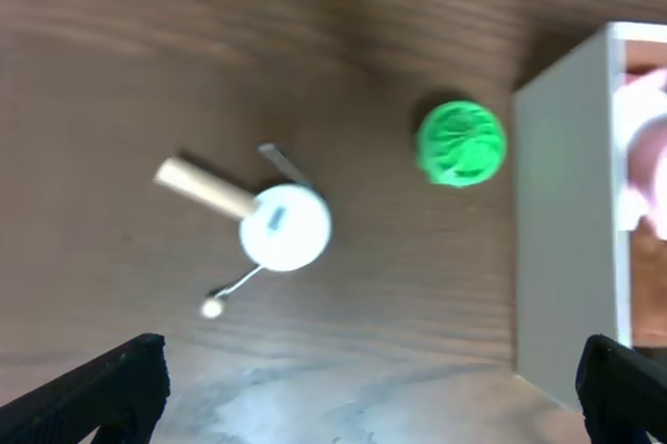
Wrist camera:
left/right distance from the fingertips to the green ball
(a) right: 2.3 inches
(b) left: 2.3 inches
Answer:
a
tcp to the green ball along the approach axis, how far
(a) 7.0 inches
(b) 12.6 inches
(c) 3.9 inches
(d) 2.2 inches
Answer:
a
